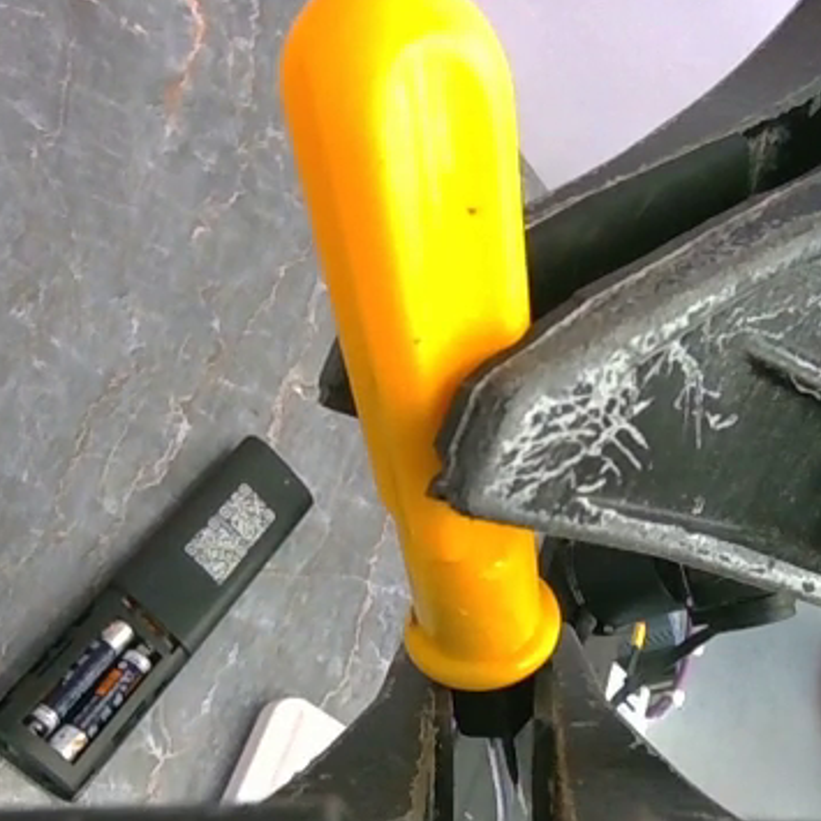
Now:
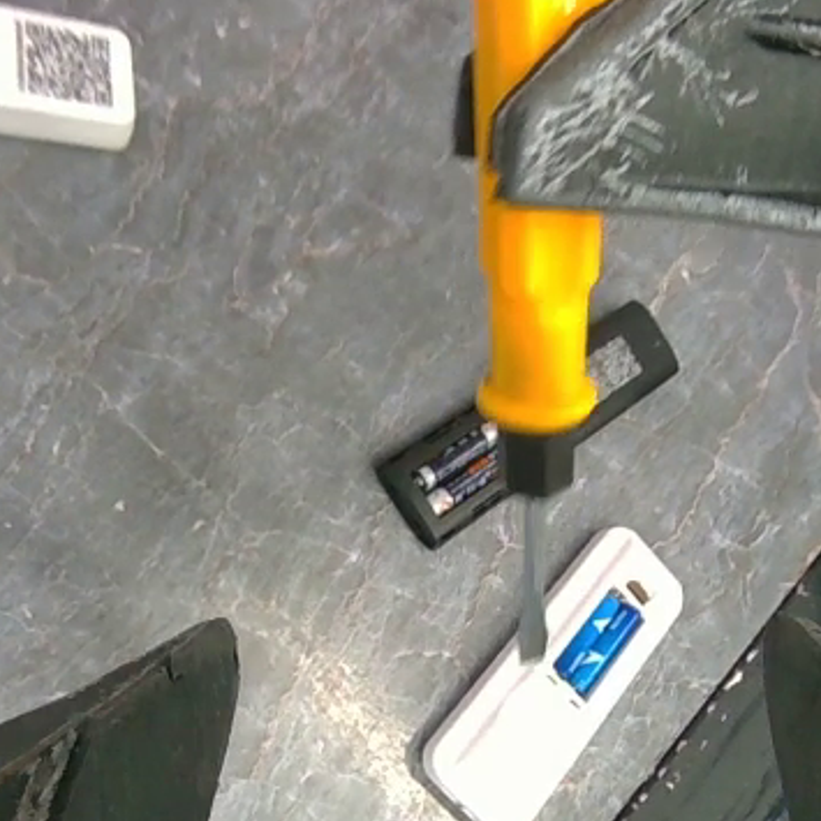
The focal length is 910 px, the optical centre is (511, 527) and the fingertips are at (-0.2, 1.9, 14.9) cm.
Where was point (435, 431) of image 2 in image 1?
[45, 655]
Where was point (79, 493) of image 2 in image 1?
out of view
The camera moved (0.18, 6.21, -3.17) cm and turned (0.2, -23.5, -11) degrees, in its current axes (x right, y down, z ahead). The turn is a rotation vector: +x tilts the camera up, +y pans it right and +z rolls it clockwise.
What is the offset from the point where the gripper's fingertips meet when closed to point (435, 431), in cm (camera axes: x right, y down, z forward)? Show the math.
Same point in image 1: (45, 655)
Lens distortion: small
Corrected for the turn = (45, 655) rotated by (-0.2, 23.5, 11) degrees = (438, 596)
Disparity in y = 596 - 431 = 165 px
Pixels from centre = 596 - 527 = 69 px
Depth = (focal length × move down - pixels from centre × move ahead) / disparity = (910 × 6.21 - 69 × (-3.17)) / 165 = (5651.1 - (-218.73)) / 165 = 5869.83 / 165 = 35.6 cm
Right of the camera = (x - centre x) × depth / focal length = (435 - 511) × 35.6 / 910 = -3.0 cm
Down from the camera = (y - centre y) × depth / focal length = (431 - 527) × 35.6 / 910 = -3.8 cm
From the fingertips = (right, down, depth) - fingertips = (-3.0, -3.8, 35.6) - (-0.2, 1.9, 14.9) = (-2.8, -5.7, 20.7) cm
Would the fingertips close on that exact spot? no
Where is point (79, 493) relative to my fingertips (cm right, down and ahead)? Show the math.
Same point in image 1: out of view, so can't triangulate
Depth ≈ 29.8 cm
Right of the camera ≈ -14.3 cm
Down from the camera ≈ -1.1 cm
From the fingertips = (right, down, depth) - fingertips = (-14.3, -1.1, 29.8) - (-0.2, 1.9, 14.9) = (-14.1, -3.0, 14.9) cm
Would the fingertips close on that exact spot? no
